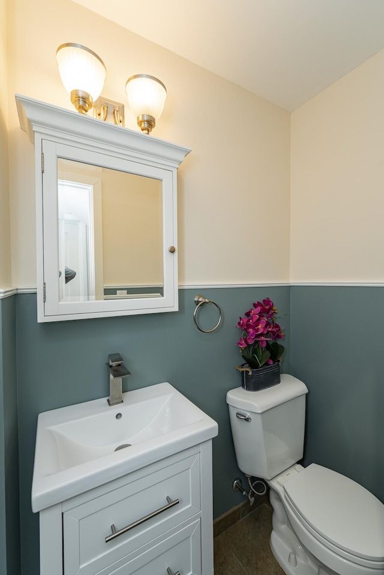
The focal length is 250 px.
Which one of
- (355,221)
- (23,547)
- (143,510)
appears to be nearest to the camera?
(143,510)

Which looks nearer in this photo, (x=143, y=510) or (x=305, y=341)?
(x=143, y=510)

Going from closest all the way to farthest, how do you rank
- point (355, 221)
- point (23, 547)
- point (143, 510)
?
point (143, 510), point (23, 547), point (355, 221)

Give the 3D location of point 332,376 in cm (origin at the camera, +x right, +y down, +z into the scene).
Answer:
(80, 51, 144)

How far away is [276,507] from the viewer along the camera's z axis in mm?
1296

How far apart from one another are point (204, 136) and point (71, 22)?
681mm

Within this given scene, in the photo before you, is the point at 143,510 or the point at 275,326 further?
the point at 275,326

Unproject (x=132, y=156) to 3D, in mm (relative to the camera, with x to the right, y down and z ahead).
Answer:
(-245, -538, 1031)

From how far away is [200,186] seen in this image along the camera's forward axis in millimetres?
1304

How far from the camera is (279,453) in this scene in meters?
1.29

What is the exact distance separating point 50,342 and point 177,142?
42.3 inches

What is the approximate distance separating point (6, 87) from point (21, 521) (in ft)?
5.03

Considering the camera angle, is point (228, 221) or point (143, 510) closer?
point (143, 510)

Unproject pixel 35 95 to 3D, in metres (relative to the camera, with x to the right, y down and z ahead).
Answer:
(-0.58, -0.71, 0.93)

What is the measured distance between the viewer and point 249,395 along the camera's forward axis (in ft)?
4.24

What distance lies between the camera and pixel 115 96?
1.08 m

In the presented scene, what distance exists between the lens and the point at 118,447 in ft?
3.08

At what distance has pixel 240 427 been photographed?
1274 millimetres

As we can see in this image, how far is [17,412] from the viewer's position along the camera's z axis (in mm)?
900

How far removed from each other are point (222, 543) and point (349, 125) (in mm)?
2321

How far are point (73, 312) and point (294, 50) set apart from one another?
159cm

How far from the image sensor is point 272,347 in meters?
1.41

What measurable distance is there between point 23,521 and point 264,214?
5.87 ft
